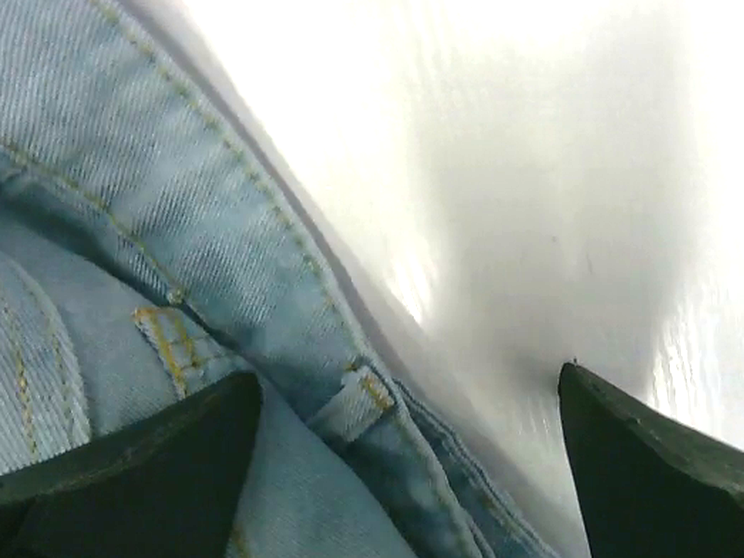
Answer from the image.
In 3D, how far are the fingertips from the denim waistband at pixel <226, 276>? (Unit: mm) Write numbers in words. fifty-three millimetres
